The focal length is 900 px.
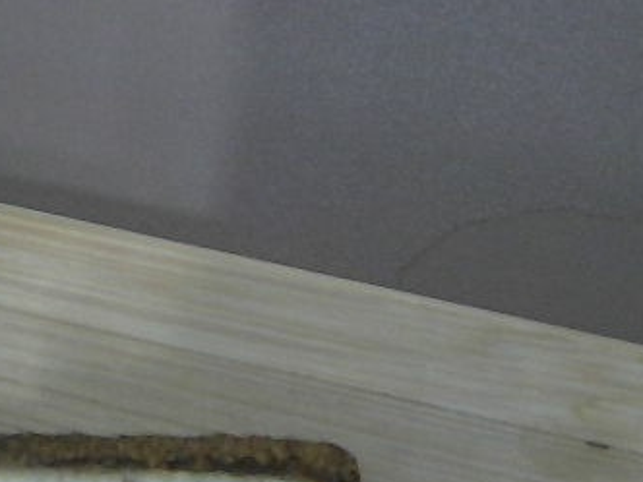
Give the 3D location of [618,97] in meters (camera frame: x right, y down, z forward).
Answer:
(0.063, -0.031, 0.193)

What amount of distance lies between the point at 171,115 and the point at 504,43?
75 millimetres

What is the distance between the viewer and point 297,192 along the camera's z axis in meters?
0.20

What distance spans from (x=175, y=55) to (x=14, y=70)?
38 mm

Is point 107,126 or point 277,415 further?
point 107,126

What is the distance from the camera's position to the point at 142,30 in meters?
0.20

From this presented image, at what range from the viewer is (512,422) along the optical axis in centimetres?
17.6

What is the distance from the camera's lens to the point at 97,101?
199mm

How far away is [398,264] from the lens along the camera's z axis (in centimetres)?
19.5

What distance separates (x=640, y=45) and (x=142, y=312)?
0.12 m

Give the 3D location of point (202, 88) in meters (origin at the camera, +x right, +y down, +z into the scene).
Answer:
(-0.027, -0.034, 0.198)

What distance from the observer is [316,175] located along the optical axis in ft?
0.64

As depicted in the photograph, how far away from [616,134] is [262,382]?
91 millimetres

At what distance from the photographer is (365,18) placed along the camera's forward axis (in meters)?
0.20

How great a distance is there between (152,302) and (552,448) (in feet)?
0.27

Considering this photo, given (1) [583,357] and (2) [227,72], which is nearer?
(1) [583,357]

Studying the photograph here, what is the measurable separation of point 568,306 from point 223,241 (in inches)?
2.92

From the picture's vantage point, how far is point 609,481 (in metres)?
0.17

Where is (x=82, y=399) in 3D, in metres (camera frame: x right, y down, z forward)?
(-0.048, 0.032, 0.180)

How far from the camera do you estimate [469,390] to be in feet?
0.58
